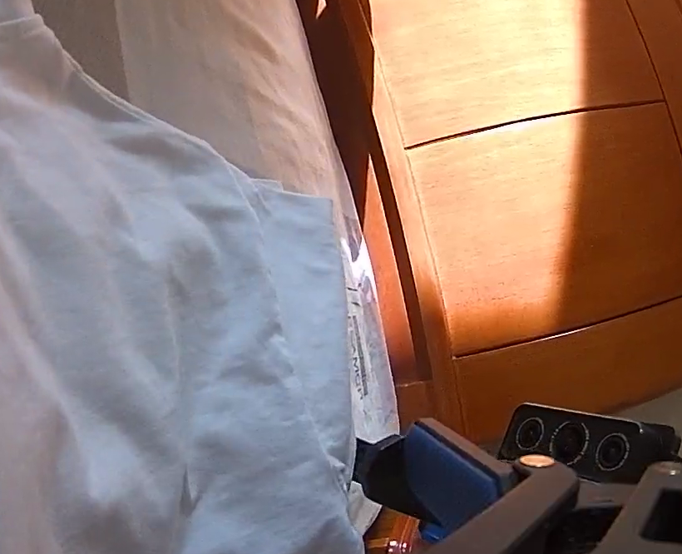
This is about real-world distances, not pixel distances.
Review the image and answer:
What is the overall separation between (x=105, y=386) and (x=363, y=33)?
2.276 ft

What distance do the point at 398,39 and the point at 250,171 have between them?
0.456m

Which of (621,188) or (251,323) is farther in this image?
(621,188)

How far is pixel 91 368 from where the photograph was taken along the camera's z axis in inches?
6.63

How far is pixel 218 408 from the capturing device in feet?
0.718

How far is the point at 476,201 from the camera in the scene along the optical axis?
0.750 meters

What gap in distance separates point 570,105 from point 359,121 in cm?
28.1

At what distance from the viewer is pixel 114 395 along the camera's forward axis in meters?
0.175

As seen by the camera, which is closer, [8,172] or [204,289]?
[8,172]

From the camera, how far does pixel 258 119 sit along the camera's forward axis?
0.451 m

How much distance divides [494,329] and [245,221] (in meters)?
0.545

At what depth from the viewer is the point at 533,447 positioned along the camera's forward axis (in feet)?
0.975

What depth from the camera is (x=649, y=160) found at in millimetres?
757

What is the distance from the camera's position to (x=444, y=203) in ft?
2.474

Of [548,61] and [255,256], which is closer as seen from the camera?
[255,256]

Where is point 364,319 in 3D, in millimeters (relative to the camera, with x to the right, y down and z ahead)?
(24, 42, 631)

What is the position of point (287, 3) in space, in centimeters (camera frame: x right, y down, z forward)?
(-5.2, -31.7, 67.2)

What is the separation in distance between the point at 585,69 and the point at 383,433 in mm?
537

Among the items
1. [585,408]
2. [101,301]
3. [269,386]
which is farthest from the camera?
[585,408]

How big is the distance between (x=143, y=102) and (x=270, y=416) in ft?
0.532

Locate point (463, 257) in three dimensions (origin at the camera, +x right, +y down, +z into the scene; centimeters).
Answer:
(15.1, -2.3, 74.8)

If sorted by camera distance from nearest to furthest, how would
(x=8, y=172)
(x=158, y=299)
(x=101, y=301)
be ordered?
(x=8, y=172), (x=101, y=301), (x=158, y=299)

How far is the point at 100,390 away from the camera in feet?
0.556
